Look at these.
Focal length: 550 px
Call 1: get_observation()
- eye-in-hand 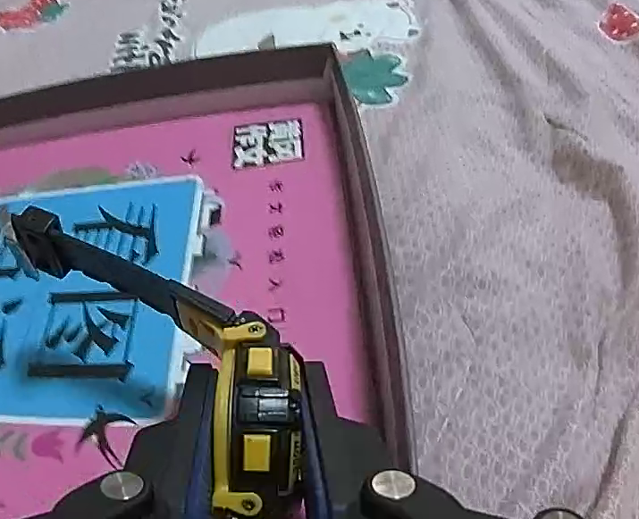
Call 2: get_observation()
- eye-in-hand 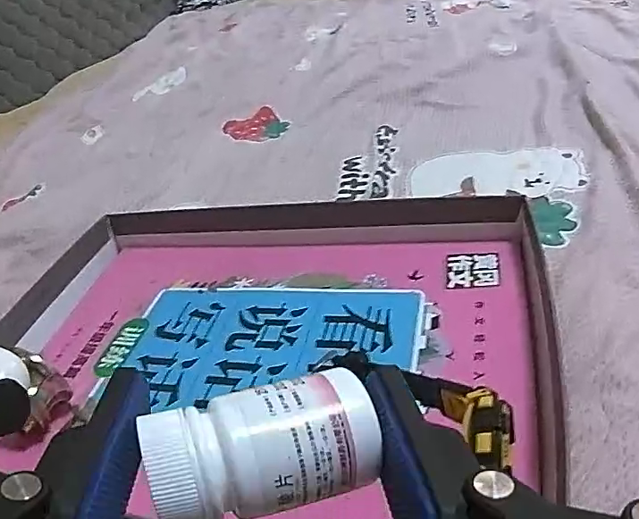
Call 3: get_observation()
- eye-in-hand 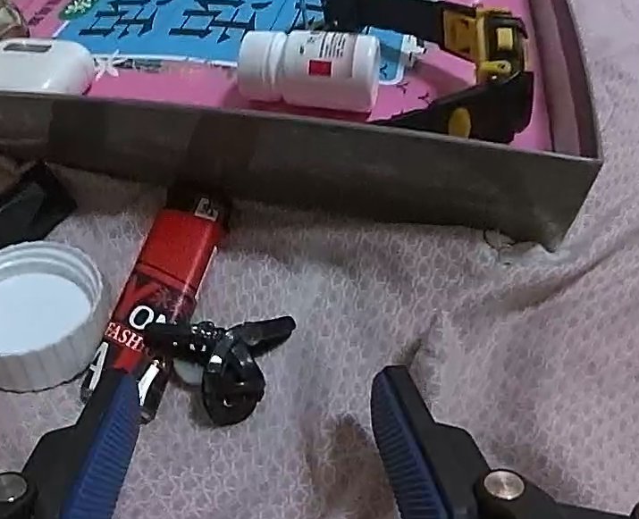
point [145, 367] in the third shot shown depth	5.8 in
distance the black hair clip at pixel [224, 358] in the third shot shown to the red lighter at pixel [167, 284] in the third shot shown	1.3 in
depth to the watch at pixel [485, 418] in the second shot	7.0 in
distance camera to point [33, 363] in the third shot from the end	6.6 in
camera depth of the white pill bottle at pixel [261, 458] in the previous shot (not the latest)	3.9 in
